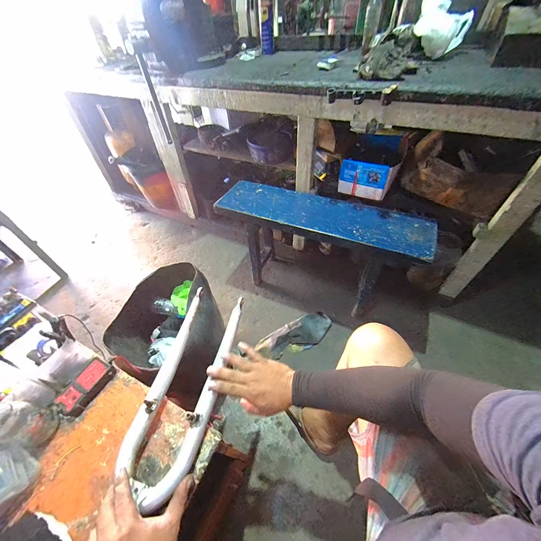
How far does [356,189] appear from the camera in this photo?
3.291ft

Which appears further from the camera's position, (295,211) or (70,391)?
(295,211)

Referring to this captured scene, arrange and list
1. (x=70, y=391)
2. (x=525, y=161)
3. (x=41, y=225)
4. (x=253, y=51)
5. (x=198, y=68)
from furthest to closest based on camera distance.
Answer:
(x=41, y=225) → (x=253, y=51) → (x=198, y=68) → (x=525, y=161) → (x=70, y=391)

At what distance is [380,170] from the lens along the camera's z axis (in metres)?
0.898

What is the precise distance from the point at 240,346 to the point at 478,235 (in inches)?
36.52

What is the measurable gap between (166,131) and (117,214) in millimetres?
1003

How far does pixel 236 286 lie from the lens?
1292 mm

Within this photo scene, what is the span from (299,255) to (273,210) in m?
0.450

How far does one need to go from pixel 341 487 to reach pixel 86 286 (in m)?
1.528

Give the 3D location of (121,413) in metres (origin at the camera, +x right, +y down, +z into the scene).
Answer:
(-0.306, 0.293, 0.494)

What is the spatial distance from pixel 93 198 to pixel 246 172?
120.5 cm

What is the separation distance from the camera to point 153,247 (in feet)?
5.129

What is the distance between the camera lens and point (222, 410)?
2.953ft

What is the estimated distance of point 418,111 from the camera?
2.342 feet

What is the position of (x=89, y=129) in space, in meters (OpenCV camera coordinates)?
(-1.201, -0.935, 1.593)

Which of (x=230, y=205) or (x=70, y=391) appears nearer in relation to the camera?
(x=70, y=391)

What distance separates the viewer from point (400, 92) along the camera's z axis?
2.305ft

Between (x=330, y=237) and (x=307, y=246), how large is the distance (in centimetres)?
44.0

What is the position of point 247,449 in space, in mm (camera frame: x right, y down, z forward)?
(-79, 608, 819)

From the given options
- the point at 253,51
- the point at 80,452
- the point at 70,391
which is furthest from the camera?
the point at 253,51

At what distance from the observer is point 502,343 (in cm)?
99.2

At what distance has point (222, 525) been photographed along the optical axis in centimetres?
69.2

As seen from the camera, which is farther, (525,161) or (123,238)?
(123,238)
